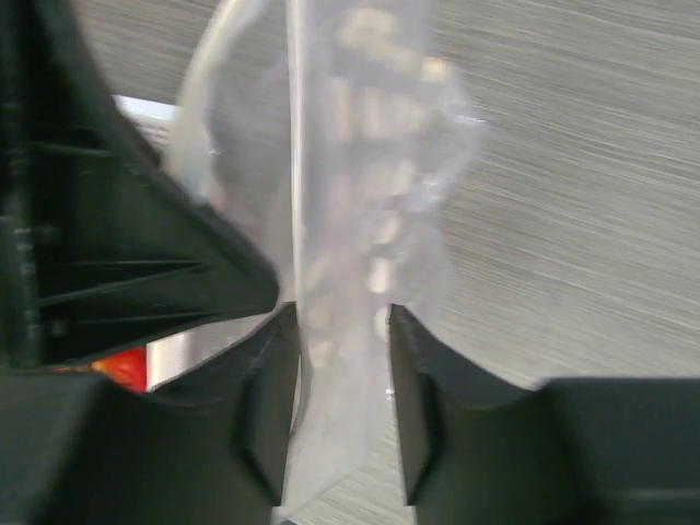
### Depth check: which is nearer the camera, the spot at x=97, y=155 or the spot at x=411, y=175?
The spot at x=97, y=155

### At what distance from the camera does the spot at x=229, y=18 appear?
41.4 cm

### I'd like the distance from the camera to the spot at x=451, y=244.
36.9 cm

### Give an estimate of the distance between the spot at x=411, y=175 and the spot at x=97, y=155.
29.7 cm

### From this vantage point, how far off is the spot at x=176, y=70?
42.2 cm

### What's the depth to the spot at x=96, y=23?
44.1 cm

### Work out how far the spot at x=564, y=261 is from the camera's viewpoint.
35.2 cm

